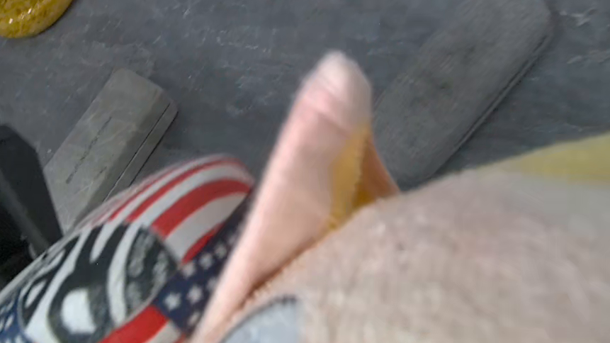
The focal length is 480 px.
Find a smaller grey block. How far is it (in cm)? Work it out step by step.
Pixel: (487, 43)
Opposite edges: (419, 49), (491, 111)
Apparent size = √((491 - 419)² + (111 - 49)²) = 95 px
Real size ≈ 6.3 cm
Distance from the camera = focal length × real size / apparent size = 480 × 6.3 / 95 = 31.8 cm
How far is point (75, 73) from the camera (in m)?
0.53
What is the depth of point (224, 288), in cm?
7.1
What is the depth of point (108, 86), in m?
0.45
